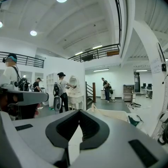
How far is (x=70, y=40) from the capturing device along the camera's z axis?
4562 millimetres

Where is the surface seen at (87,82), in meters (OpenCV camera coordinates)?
(0.306, -0.110, 4.841)

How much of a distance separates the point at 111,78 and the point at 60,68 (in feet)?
12.215

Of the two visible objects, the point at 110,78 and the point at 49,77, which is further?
the point at 110,78

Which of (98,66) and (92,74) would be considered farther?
(92,74)

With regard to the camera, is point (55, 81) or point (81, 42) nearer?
point (55, 81)

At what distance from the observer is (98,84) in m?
4.437

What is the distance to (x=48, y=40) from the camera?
377.0 centimetres

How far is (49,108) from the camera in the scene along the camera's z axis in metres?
2.147

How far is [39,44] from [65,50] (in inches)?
135.42

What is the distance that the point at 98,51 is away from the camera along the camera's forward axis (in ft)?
11.547

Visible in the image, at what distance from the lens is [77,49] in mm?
6336

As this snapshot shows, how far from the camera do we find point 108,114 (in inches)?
18.44

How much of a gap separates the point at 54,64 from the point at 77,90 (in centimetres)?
231.7

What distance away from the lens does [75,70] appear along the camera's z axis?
87.48 inches

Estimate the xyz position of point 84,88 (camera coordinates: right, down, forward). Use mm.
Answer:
(21, 187, 2066)

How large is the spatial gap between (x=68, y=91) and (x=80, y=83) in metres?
0.702
